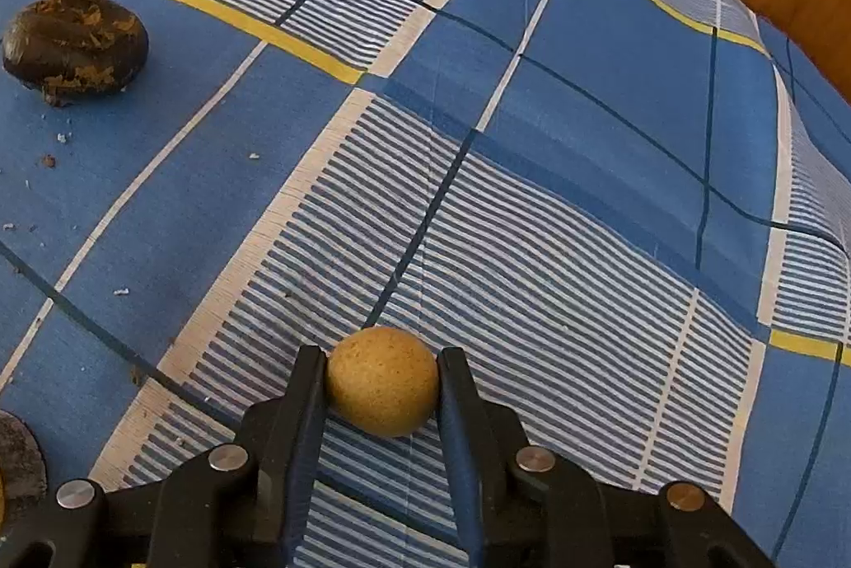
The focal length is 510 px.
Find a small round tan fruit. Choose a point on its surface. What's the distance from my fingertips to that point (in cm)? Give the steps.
Where the fingertips would meet: pixel (384, 365), depth ≈ 12.9 cm
Small round tan fruit: pixel (383, 382), depth ≈ 10.6 cm
Forward = object depth - fingertip depth = 10.6 - 12.9 = -2.3 cm
Right of the fingertips ≈ 0.0 cm
Down from the fingertips ≈ -0.3 cm
Total distance = √(forward² + right² + down²) = √((-2.3)² + 0.0² + (-0.3)²) = 2.3 cm
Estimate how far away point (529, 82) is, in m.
0.174
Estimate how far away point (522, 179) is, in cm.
15.7
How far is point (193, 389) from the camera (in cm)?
11.4
